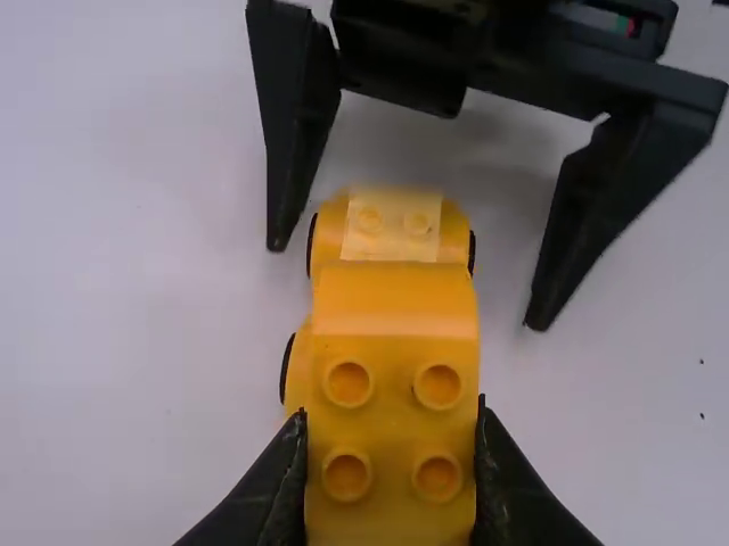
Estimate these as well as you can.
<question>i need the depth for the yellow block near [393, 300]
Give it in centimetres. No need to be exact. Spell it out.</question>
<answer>Nine centimetres</answer>
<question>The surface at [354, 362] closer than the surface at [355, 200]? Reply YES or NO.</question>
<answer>YES</answer>
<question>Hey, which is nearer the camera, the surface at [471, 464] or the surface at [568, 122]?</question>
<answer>The surface at [471, 464]</answer>
